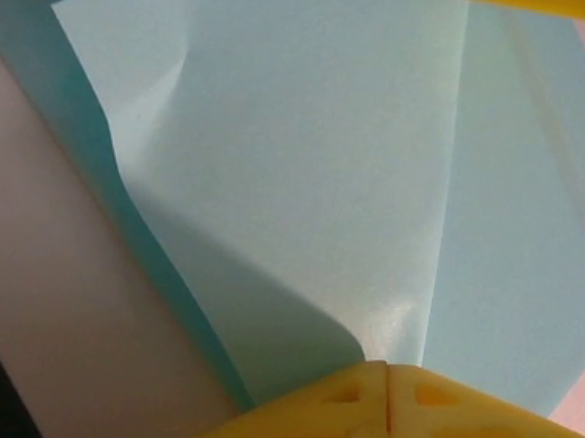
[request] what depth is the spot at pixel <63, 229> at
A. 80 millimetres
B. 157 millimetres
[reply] A
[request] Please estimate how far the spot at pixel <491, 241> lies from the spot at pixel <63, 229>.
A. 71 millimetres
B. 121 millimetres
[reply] A
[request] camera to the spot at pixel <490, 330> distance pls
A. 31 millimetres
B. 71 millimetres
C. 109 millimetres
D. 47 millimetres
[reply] C
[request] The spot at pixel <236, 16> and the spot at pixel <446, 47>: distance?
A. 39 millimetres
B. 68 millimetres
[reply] A
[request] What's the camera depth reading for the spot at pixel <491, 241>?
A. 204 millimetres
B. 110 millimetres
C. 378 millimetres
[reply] B
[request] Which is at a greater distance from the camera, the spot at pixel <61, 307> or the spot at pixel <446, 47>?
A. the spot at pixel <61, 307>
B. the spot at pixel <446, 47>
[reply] B
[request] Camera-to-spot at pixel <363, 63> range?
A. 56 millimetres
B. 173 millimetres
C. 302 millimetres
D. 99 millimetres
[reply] D
